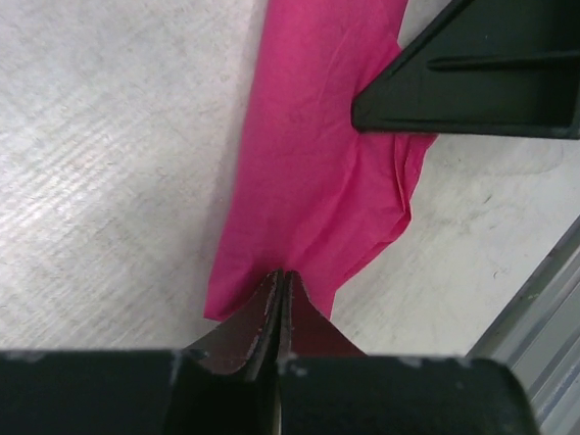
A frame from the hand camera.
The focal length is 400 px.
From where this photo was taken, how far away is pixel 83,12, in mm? Approx. 139 millimetres.
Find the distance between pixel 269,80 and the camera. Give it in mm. Approx. 154 millimetres.
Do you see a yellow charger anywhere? No.
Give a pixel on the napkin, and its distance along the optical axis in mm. 315,166, 163 millimetres
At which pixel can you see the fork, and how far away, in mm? Not in view.
